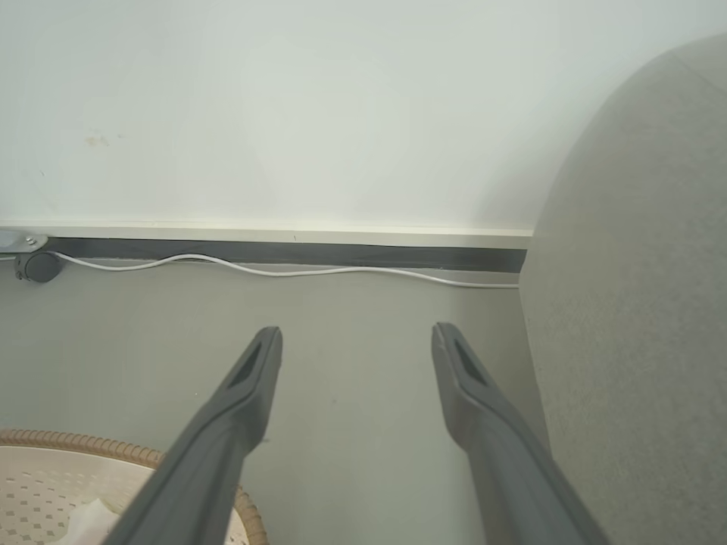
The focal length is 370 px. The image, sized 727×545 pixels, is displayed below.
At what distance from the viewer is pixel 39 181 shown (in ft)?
1.898

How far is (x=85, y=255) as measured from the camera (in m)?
0.663

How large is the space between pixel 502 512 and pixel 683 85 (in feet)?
0.868

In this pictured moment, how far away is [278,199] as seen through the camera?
55.6cm

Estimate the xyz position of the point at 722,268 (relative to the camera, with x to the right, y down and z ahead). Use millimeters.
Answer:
(144, -2, 150)

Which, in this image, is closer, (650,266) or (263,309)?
(650,266)

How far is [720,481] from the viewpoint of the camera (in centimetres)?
12.8

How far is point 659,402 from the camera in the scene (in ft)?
0.541

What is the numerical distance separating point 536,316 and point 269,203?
0.401 meters

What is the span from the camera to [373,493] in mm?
357

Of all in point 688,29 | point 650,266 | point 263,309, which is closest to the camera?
point 650,266

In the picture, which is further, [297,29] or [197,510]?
[297,29]

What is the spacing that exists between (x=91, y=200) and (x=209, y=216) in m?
0.202

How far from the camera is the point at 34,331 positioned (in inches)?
21.47

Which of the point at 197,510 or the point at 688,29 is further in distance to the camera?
the point at 688,29

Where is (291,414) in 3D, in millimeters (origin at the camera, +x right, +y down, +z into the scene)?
(-85, 168, 426)

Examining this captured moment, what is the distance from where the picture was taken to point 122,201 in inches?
23.26

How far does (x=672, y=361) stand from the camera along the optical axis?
0.162 m

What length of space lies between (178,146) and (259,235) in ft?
0.540

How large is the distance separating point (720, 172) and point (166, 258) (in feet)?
2.279

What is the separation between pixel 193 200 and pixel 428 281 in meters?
0.384

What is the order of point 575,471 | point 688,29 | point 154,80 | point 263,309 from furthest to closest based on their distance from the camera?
point 263,309 → point 154,80 → point 688,29 → point 575,471

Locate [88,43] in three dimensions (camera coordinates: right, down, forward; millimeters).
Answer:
(-320, -267, 431)
